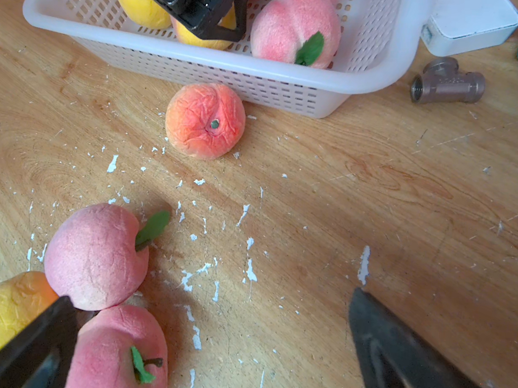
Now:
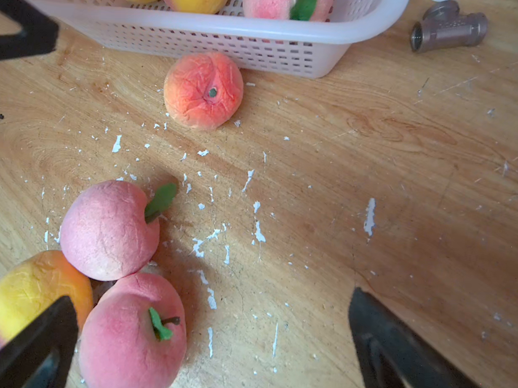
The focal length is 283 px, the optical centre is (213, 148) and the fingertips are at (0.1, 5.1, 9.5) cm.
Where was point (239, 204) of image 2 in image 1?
[232, 238]
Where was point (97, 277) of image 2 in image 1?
[79, 306]
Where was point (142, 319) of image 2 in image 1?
[123, 359]
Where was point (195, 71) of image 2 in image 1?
[199, 102]
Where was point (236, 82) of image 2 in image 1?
[239, 115]
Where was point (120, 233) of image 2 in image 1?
[108, 262]
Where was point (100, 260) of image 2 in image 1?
[84, 289]
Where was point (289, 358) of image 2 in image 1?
out of view
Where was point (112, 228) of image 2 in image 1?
[100, 256]
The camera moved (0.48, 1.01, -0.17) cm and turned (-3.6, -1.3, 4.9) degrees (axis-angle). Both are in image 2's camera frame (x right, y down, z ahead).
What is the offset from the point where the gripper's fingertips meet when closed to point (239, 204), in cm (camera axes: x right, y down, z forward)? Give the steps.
Same point in image 1: (232, 238)
Lens distortion: small, but non-square pixels can throw off triangulation
Estimated depth ≈ 25.7 cm
Right of the camera ≈ 2.3 cm
Down from the camera ≈ 4.7 cm
From the fingertips = (right, down, depth) - fingertips = (2.3, 4.7, 25.7) - (0.1, 5.1, 9.5) = (2.2, -0.4, 16.2) cm
Between the fingers? no
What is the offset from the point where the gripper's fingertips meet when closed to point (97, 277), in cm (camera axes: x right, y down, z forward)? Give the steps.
Same point in image 1: (79, 306)
Lens distortion: small
With the camera's turn undone = (79, 306) rotated by (3.6, 1.3, -4.9) degrees = (104, 292)
Shift in y = 292 - 277 = 15 px
Pixels from centre = 292 - 148 = 144 px
Depth = (focal length × move down - pixels from centre × move ahead) / shift = (283 × 1.01 - 144 × (-0.17)) / 15 = (285.83 - (-24.48)) / 15 = 310.31 / 15 = 20.7 cm
Right of the camera ≈ -8.5 cm
Down from the camera ≈ 8.8 cm
From the fingertips = (right, down, depth) - fingertips = (-8.5, 8.8, 20.7) - (0.1, 5.1, 9.5) = (-8.6, 3.7, 11.2) cm
Between the fingers? no
